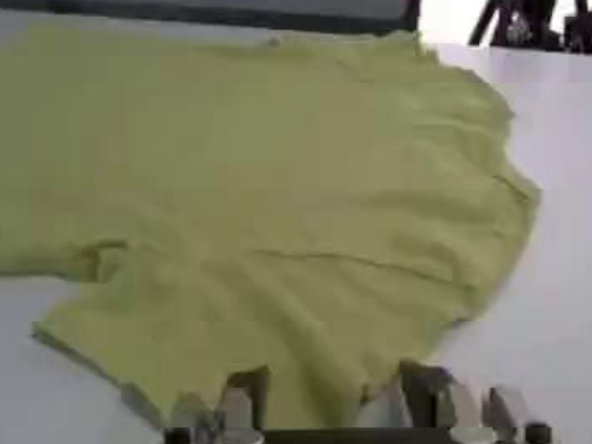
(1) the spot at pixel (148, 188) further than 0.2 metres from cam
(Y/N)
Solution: Y.
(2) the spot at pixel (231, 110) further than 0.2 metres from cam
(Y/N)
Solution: Y.
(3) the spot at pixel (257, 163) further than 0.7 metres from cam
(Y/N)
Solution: N.
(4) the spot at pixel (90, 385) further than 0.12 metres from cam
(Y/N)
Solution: Y.
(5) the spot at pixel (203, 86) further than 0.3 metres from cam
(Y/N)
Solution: Y.
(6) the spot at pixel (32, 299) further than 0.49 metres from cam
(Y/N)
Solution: N.
